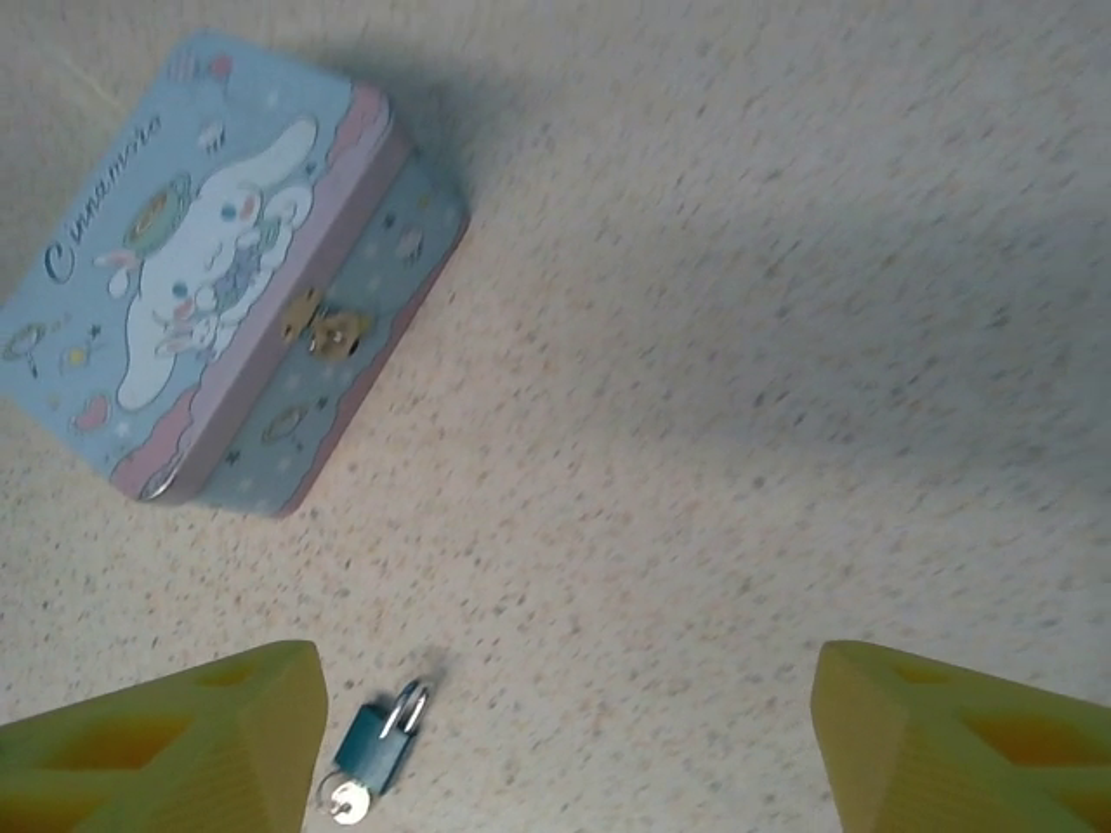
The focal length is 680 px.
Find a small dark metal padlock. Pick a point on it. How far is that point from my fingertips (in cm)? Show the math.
Where the fingertips would meet: at (568, 675), depth ≈ 9.3 cm
Small dark metal padlock: at (379, 738), depth ≈ 25.7 cm
Ahead = object depth − fingertip depth = 25.7 − 9.3 = 16.4 cm
Right of the fingertips ≈ -6.9 cm
Down from the fingertips ≈ 8.5 cm
Total distance = √(ahead² + right² + down²) = √(16.4² + (-6.9)² + 8.5²) = 19.7 cm
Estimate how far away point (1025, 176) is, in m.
0.251
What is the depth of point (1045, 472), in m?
0.224
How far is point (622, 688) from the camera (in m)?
0.245
